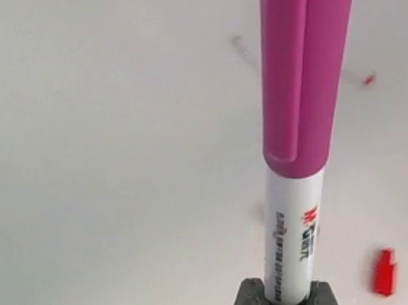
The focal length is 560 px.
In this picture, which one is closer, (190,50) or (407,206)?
(407,206)

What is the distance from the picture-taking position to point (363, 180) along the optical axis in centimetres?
42.2

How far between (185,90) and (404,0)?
23.6 centimetres

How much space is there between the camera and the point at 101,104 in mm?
415

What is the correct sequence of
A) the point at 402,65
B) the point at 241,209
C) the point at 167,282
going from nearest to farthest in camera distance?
the point at 167,282 → the point at 241,209 → the point at 402,65

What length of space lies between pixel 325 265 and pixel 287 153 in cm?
32.2

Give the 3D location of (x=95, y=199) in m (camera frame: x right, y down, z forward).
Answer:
(-0.069, 0.032, 0.382)

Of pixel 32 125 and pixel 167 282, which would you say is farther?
pixel 32 125

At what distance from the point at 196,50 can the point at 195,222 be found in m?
0.140

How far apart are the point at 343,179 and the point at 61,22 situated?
0.775ft

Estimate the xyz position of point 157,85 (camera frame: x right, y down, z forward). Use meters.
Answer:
(-0.032, -0.048, 0.430)

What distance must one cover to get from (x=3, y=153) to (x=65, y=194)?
4.7 centimetres

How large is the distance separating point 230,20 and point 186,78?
69 millimetres

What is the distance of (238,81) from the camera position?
1.457 ft

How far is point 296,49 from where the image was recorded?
0.226ft

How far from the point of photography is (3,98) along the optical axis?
405 millimetres

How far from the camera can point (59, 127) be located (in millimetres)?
401

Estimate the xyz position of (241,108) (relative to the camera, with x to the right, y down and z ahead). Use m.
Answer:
(0.029, -0.033, 0.433)

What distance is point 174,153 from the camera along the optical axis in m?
0.407

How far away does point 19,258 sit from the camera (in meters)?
0.357

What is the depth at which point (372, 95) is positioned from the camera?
0.461 meters

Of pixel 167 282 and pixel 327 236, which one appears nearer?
pixel 167 282

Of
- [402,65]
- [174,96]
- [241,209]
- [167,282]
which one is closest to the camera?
[167,282]
